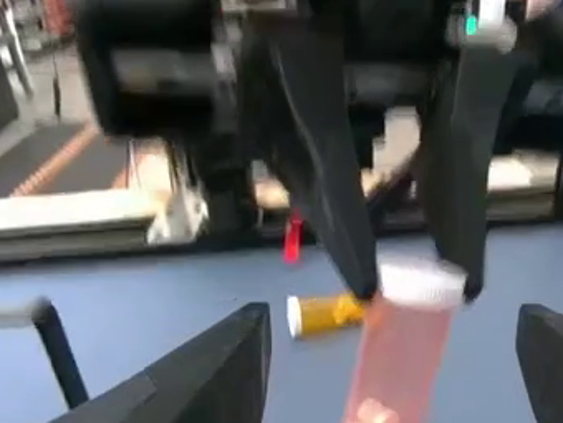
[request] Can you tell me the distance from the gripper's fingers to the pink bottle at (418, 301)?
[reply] 2.7 cm
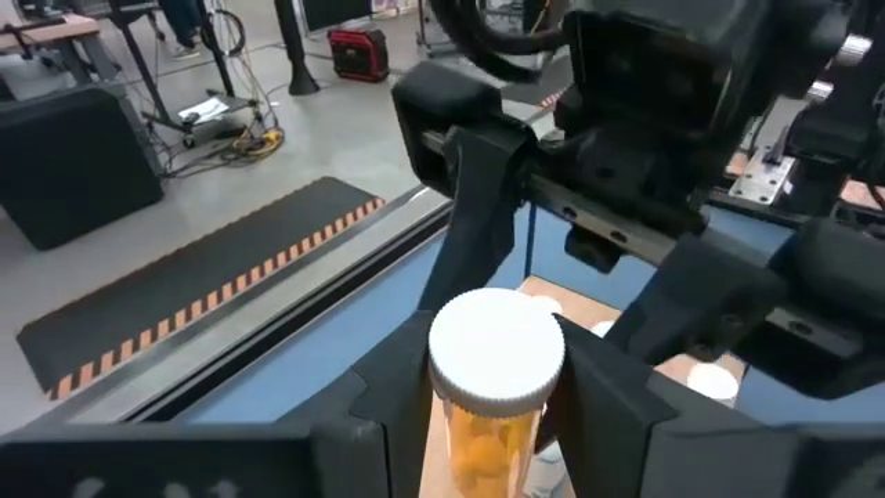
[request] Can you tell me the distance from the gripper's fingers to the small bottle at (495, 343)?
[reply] 2.3 cm
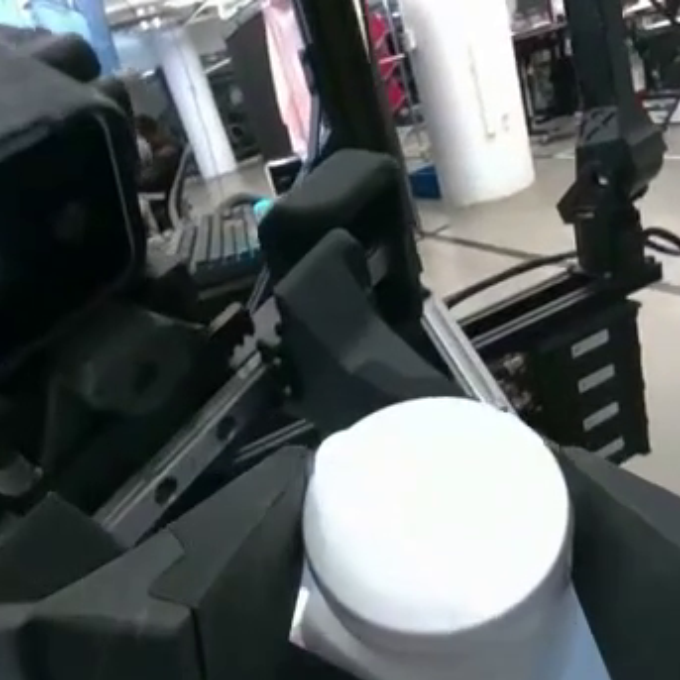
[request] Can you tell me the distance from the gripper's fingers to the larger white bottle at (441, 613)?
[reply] 2.9 cm
